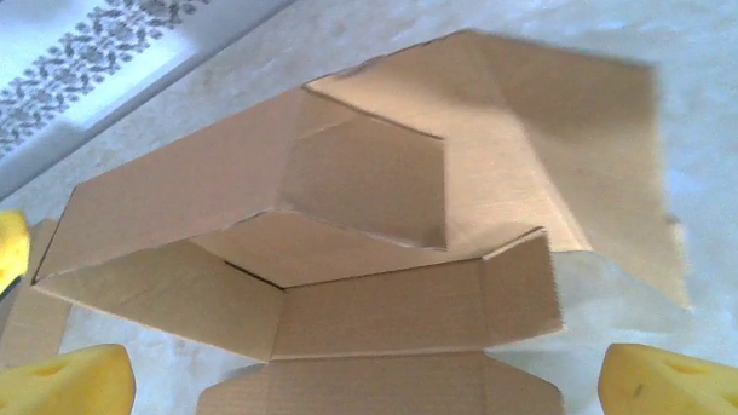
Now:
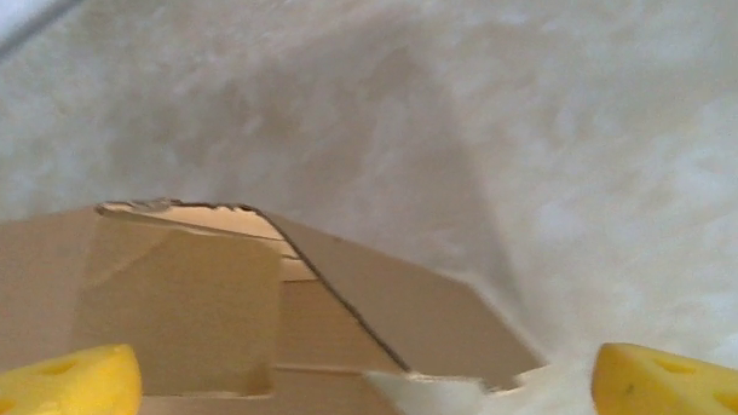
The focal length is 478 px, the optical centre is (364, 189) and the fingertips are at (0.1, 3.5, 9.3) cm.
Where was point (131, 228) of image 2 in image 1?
[327, 105]
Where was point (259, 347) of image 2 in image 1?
[435, 214]
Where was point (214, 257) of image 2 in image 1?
[391, 139]
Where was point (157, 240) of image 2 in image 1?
[347, 118]
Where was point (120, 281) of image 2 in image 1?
[320, 139]
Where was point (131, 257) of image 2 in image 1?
[328, 124]
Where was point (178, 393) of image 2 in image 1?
[369, 229]
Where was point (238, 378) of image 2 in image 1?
[416, 231]
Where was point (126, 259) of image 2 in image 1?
[325, 125]
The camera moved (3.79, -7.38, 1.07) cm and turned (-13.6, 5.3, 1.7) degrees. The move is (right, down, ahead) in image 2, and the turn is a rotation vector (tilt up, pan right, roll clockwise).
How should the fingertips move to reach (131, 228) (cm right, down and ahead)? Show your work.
Match in image 1: (327, 105)
Lens distortion: small
Without the rotation = (327, 105) rotated by (13.6, -5.3, -1.7) degrees = (273, -19)
Shift in y = -19 - 228 = -247 px
Pixels from centre = -19 - 189 = -208 px
Depth = (focal length · move down - pixels from centre · move ahead) / shift = (478 · (-7.38) - (-208) · 1.07) / (-247) = (-3527.64 - (-222.56)) / (-247) = -3305.08 / (-247) = 13.4 cm
Right of the camera = (x - centre x) · depth / focal length = (131 - 364) · 13.4 / 478 = -6.5 cm
Down from the camera = (y - centre y) · depth / focal length = (228 - 189) · 13.4 / 478 = 1.1 cm
From the fingertips = (right, down, depth) - fingertips = (-6.5, 1.1, 13.4) - (0.1, 3.5, 9.3) = (-6.6, -2.4, 4.1) cm
If I closed now, would that point be between the fingertips? no
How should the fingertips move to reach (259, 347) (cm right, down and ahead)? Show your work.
Match in image 1: (435, 214)
Lens distortion: small
Without the rotation = (435, 214) rotated by (13.6, -5.3, -1.7) degrees = (390, 98)
Shift in y = 98 - 347 = -249 px
Pixels from centre = 98 - 189 = -91 px
Depth = (focal length · move down - pixels from centre · move ahead) / shift = (478 · (-7.38) - (-91) · 1.07) / (-249) = (-3527.64 - (-97.37)) / (-249) = -3430.27 / (-249) = 13.8 cm
Right of the camera = (x - centre x) · depth / focal length = (259 - 364) · 13.8 / 478 = -3.0 cm
Down from the camera = (y - centre y) · depth / focal length = (347 - 189) · 13.8 / 478 = 4.6 cm
From the fingertips = (right, down, depth) - fingertips = (-3.0, 4.6, 13.8) - (0.1, 3.5, 9.3) = (-3.1, 1.1, 4.5) cm
If I closed now, would that point be between the fingertips? no
